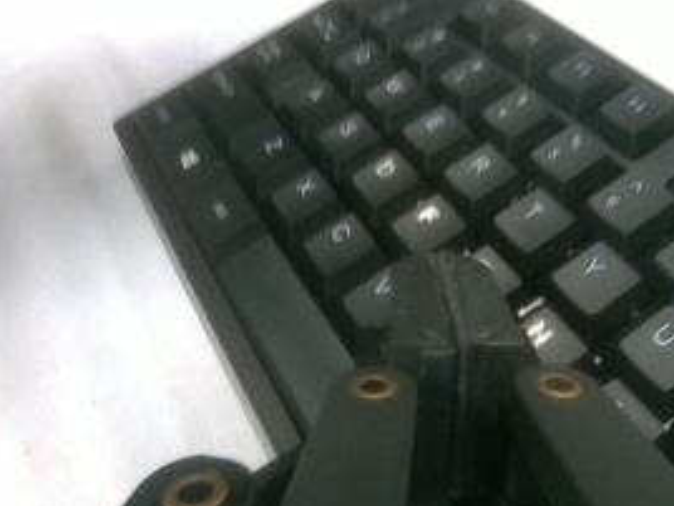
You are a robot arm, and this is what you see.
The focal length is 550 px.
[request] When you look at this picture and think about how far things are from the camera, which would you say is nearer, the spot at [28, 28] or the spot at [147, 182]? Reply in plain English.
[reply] Depth-wise, of the spot at [28, 28] and the spot at [147, 182], the nearer is the spot at [147, 182].
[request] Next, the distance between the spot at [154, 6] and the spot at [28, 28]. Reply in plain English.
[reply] The spot at [28, 28] lies at a distance from the spot at [154, 6] of about 2.3 inches.
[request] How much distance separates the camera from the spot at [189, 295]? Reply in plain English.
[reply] Measured from the camera, the spot at [189, 295] is 6.1 inches away.
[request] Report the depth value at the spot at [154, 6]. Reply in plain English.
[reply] The spot at [154, 6] has a depth from the camera of 9.6 inches.
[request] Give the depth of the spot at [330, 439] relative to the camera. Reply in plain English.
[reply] The range from the camera to the spot at [330, 439] is 2.3 inches.
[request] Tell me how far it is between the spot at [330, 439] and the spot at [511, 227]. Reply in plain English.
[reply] The Euclidean distance from the spot at [330, 439] to the spot at [511, 227] measures 3.0 inches.
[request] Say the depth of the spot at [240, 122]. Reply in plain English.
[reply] The distance from the camera to the spot at [240, 122] is 6.3 inches.
